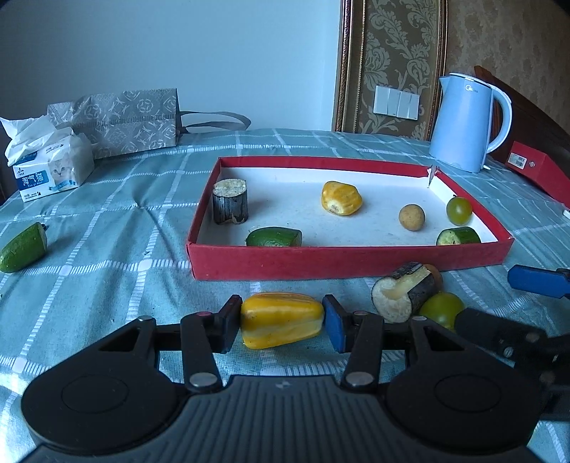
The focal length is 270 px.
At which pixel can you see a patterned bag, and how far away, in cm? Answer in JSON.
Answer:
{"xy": [125, 120], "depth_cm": 40.9}

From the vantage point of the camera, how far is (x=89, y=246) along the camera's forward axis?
21.4cm

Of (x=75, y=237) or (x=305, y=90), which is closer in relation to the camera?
(x=75, y=237)

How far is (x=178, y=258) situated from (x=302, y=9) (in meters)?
0.752

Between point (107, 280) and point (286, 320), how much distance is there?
15.0cm

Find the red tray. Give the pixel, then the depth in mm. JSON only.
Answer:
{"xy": [349, 261], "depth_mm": 186}

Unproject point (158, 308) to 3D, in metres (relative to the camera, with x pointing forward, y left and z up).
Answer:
(0.166, 0.085, -0.049)

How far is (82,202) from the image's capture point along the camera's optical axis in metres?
0.283

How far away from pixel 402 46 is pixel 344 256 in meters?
0.805

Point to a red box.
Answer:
[538, 167]

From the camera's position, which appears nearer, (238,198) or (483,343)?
(483,343)

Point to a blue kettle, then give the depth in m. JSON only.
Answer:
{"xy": [467, 122], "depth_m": 0.468}

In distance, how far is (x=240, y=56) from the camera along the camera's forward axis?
0.602 m

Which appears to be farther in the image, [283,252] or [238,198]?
[238,198]

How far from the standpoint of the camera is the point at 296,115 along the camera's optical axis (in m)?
0.724

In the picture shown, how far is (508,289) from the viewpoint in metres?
0.190

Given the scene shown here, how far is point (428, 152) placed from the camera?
0.584 metres

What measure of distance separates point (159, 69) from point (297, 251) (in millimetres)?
710

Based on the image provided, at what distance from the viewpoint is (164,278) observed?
18.9cm

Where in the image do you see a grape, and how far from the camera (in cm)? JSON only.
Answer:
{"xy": [459, 209], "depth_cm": 26.5}

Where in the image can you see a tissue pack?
[50,167]

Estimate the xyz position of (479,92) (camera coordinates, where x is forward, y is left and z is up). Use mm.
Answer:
(418, -456, 334)

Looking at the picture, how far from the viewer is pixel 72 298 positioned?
6.29 inches
